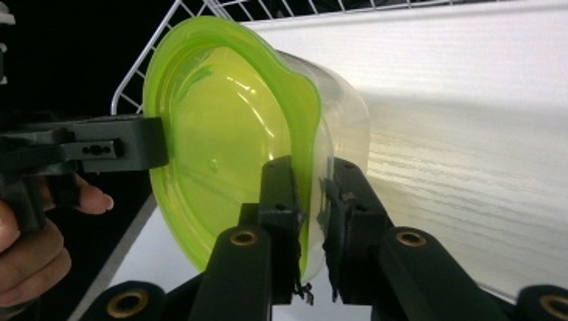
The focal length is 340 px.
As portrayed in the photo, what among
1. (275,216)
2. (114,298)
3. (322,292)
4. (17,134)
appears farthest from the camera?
(322,292)

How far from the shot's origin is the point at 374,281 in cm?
7.4

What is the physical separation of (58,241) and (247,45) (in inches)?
6.68

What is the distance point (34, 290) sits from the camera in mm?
176

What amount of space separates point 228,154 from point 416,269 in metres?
0.105

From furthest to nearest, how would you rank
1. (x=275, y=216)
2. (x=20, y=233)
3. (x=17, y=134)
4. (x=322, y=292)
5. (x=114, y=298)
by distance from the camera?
(x=322, y=292) > (x=20, y=233) > (x=17, y=134) > (x=275, y=216) > (x=114, y=298)

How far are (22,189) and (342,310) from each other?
30.2 centimetres

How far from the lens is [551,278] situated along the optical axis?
10.43 inches

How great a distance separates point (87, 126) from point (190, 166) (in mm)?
50

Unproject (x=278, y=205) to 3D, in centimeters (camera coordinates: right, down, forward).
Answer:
(-0.1, 1.1, 8.0)

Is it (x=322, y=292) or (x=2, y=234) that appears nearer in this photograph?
(x=2, y=234)

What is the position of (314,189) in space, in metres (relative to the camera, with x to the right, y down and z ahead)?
(0.009, 0.009, 0.106)

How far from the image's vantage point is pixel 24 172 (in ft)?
0.475

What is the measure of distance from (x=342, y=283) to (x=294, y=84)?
0.190ft

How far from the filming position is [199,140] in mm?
163

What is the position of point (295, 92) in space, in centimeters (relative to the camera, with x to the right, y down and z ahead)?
(0.3, -2.1, 10.3)

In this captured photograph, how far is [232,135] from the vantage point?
14.7 cm

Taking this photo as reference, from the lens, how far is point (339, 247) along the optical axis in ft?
0.255

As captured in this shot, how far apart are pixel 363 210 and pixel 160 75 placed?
0.123 meters

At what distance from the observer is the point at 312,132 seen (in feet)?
0.340

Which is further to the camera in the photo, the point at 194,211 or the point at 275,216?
the point at 194,211

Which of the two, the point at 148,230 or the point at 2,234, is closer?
the point at 2,234

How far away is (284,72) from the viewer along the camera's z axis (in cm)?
10.2
